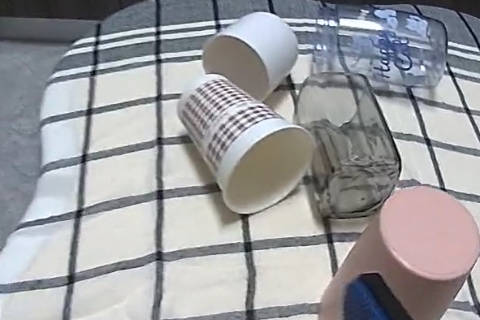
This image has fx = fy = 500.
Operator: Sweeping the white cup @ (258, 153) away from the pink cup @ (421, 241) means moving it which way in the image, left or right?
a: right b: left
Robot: b
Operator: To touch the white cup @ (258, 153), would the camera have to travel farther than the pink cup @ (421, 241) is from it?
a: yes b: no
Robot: a
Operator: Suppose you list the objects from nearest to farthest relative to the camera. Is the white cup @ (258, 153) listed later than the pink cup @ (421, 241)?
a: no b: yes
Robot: b
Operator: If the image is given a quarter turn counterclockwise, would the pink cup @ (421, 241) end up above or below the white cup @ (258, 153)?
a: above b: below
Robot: a
